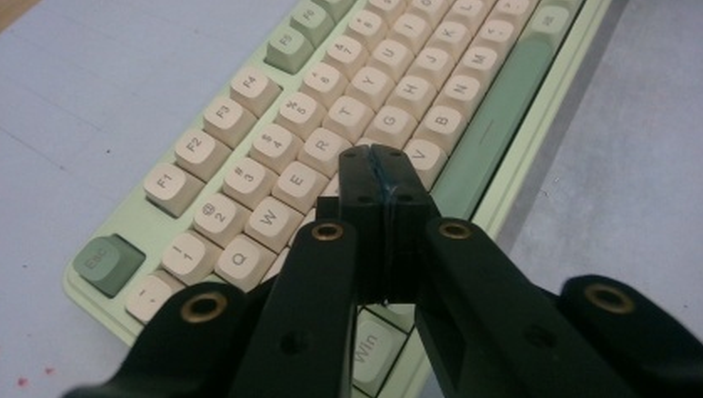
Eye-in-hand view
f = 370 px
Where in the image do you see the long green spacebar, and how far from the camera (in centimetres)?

<499, 106>, 15 centimetres

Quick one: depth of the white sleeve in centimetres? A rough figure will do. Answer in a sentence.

I don't see the white sleeve anywhere in the frame.

